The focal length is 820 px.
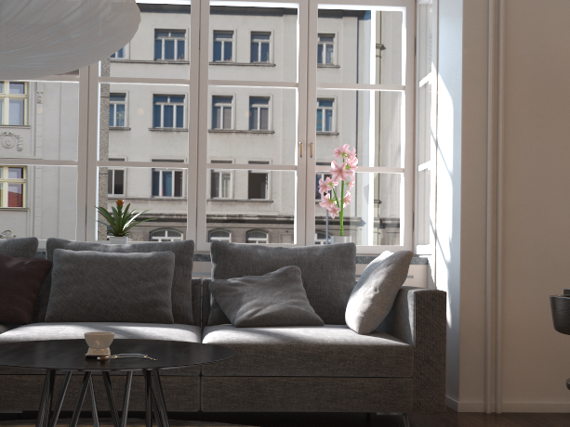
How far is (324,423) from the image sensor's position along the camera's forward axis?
153 inches

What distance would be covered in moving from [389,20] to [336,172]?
52.8 meters

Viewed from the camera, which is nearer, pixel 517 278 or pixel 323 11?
pixel 517 278

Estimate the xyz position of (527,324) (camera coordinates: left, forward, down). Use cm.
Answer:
(-127, 435, 58)

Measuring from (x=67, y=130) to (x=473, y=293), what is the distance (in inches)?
2307

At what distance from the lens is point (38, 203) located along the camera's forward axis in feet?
196

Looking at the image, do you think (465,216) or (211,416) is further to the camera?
(465,216)

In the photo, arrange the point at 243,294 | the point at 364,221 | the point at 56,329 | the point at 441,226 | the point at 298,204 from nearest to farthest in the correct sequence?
1. the point at 56,329
2. the point at 243,294
3. the point at 441,226
4. the point at 298,204
5. the point at 364,221

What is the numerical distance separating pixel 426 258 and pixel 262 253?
1048mm

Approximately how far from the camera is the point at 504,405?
430cm

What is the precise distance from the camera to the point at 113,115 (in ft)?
200

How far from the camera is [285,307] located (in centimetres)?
415

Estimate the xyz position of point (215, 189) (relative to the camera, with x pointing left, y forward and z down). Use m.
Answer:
(5.08, 59.76, -1.71)

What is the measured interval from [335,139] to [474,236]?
2145 inches

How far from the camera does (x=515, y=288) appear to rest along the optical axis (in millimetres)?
4354

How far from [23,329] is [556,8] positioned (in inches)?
126

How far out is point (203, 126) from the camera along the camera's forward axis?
5.19 metres

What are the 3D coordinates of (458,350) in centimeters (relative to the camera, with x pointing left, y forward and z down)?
(-91, 431, 72)

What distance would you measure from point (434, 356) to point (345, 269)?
0.99 metres

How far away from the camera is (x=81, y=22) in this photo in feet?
8.53

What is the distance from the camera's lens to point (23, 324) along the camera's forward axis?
412 cm

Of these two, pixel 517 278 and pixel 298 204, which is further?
pixel 298 204

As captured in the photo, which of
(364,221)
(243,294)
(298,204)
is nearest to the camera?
(243,294)
